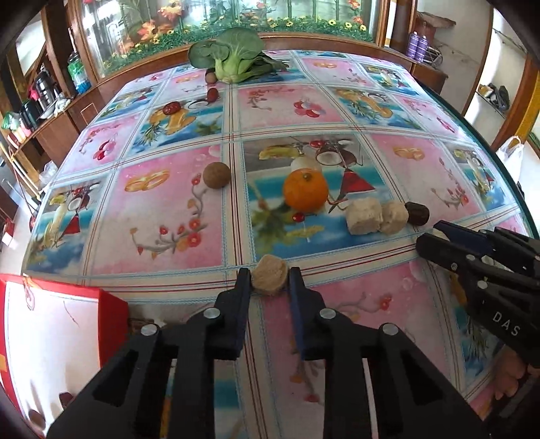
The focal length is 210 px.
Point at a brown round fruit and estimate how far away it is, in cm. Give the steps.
Position in the image: (216, 175)
Opposite edges: (202, 175), (231, 175)
Size in pixels = 231 − 202 = 29 px
Physical size ≈ 2.3 cm
Distance from the camera = focal length × physical size ÷ size in pixels = 210 × 2.3 ÷ 29 = 16.7 cm
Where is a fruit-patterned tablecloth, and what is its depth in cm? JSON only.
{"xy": [162, 216], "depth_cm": 15.5}
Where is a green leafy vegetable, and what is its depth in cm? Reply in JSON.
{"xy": [233, 57], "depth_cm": 25.1}
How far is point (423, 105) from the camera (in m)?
0.282
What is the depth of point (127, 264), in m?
0.133
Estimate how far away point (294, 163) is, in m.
0.180
